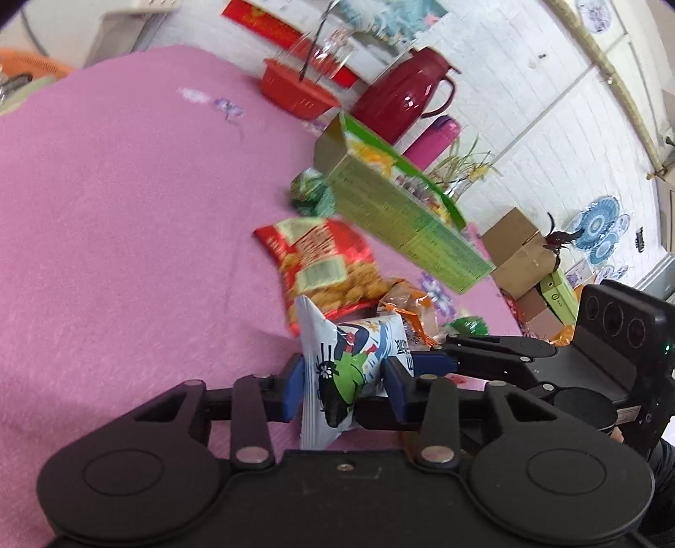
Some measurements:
The spot at pixel 506,202 is at a depth of 937 mm.
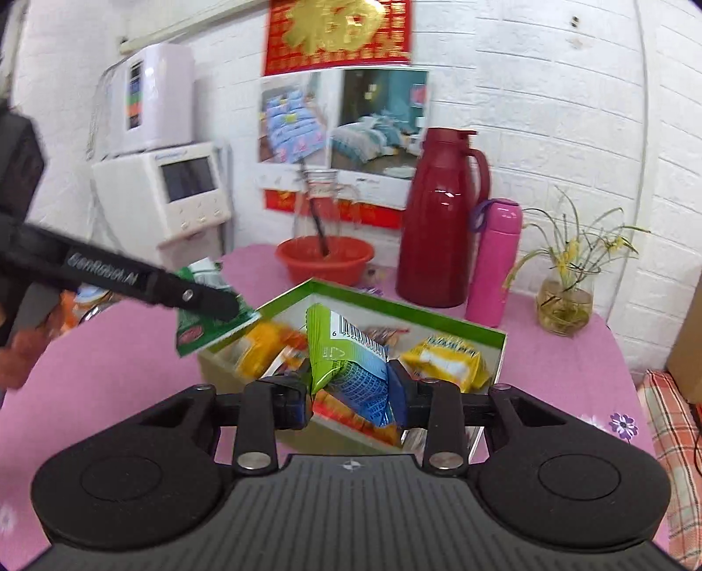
The spot at pixel 344,196 is at a depth of 656 mm.
